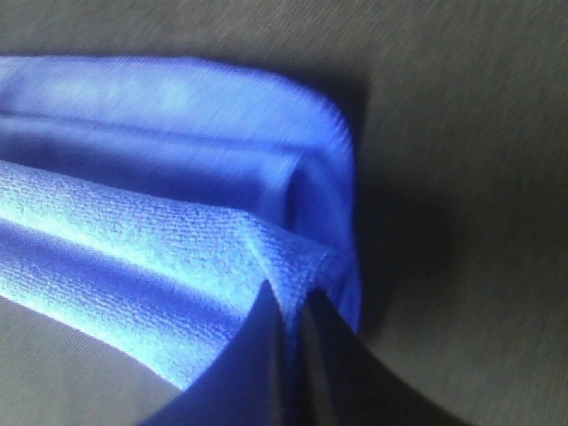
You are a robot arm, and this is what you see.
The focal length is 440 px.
(1) What distance separates the spot at [418, 236] from the camera (cm)? Roughly is fine.
Solution: 14 centimeters.
(2) Roughly how far is the spot at [519, 137] from the spot at [209, 169] in the actual scene (cm)? Roughly is fine.
Solution: 10 centimeters.
(3) Range to the spot at [519, 137] (cm)? Roughly is fine.
Solution: 13 centimeters.
